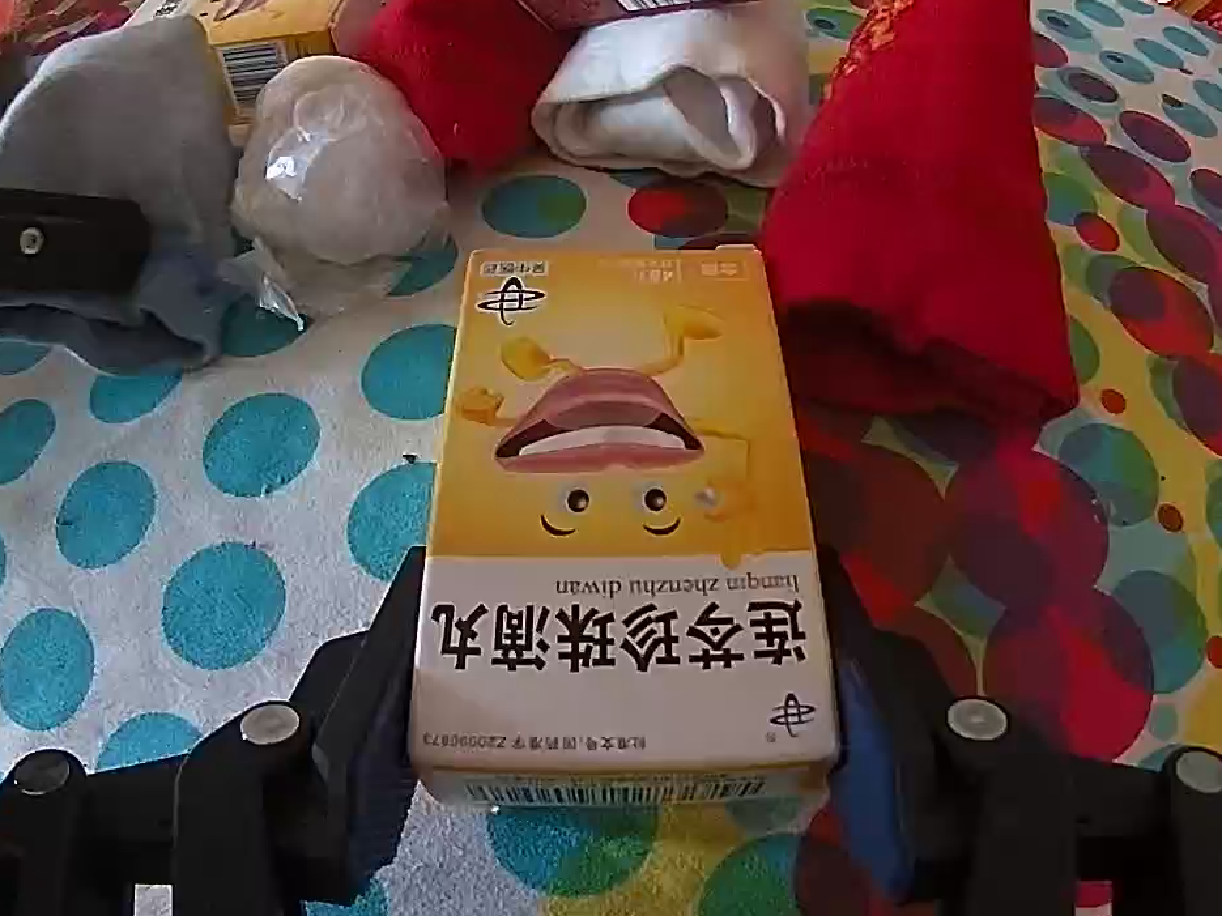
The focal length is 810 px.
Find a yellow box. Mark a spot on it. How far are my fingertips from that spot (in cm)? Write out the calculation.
Where the fingertips would meet: pixel (624, 587), depth ≈ 12.9 cm
Yellow box: pixel (621, 508), depth ≈ 10.2 cm
Ahead = object depth − fingertip depth = 10.2 − 12.9 = -2.7 cm
Right of the fingertips ≈ -0.1 cm
Down from the fingertips ≈ -1.8 cm
Straight-line distance = √(ahead² + right² + down²) = √((-2.7)² + (-0.1)² + (-1.8)²) = 3.2 cm
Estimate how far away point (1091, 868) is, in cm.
6.1
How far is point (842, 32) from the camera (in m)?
0.248
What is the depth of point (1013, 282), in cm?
12.7
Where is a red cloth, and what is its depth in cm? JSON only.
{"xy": [922, 208], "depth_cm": 12.5}
